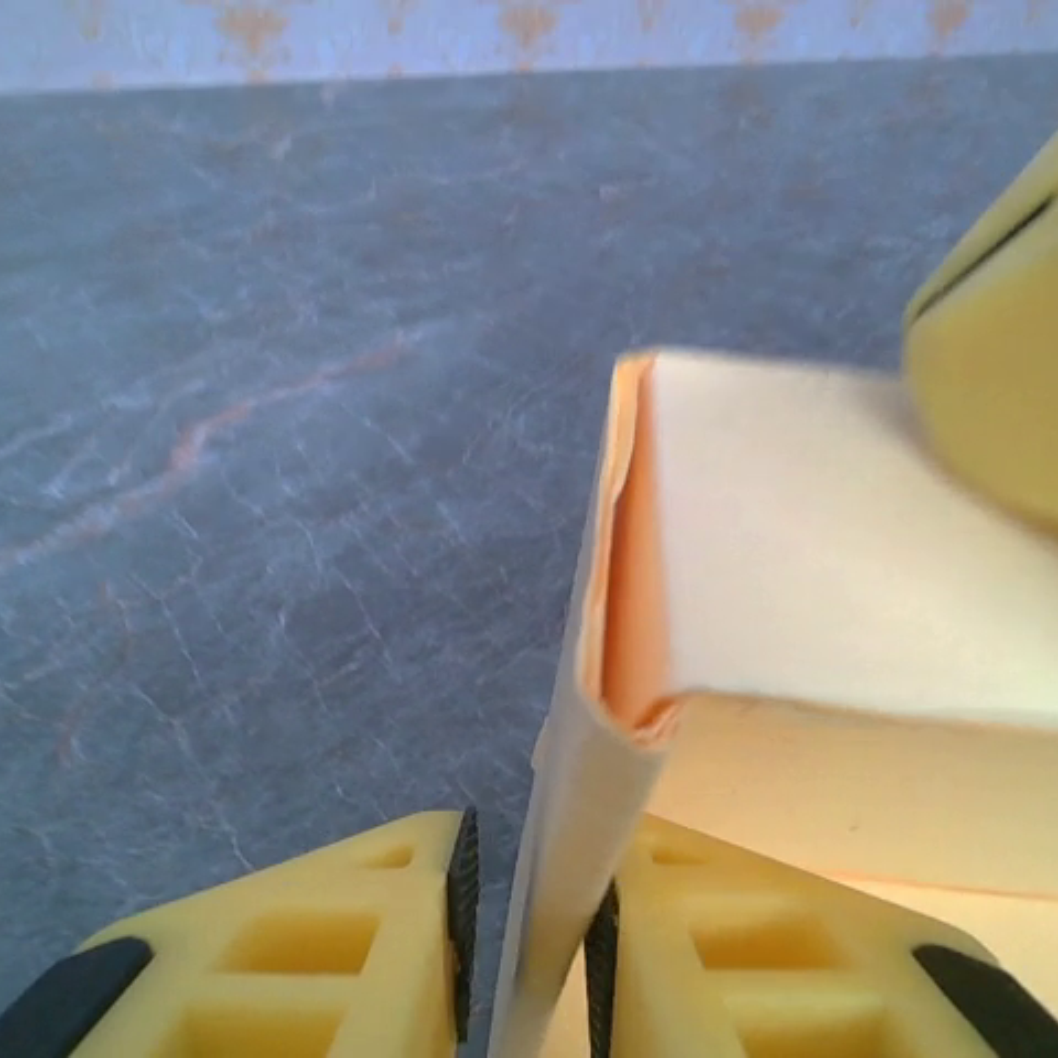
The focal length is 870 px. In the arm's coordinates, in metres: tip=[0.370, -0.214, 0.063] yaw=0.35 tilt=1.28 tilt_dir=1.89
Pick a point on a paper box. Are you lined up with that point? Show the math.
Paper box: pixel (860, 574)
Going straight down, the gripper lands at: (529, 851)
Error right in the picture ≈ 0.020 m
Error up in the picture ≈ 0.000 m
Picture right, in the arm's axes = (cos(yaw), sin(yaw)) = (cos(0.35), sin(0.35)) = (0.939, 0.343)
Picture up, in the arm's axes = (-sin(yaw), cos(yaw)) = (-0.343, 0.939)
Move = error right × picture right + error up × picture up = 0.020 × (0.939, 0.343) + 0.000 × (-0.343, 0.939) = (0.019, 0.007) m
Goal = tip + move = (0.370, -0.214) + (0.019, 0.007) = (0.389, -0.207) m
Length of the move = √(0.019² + 0.007²) = 0.02025 m
Lined up (within 0.02 m)? 0.02025 ≥ 0.02, so no
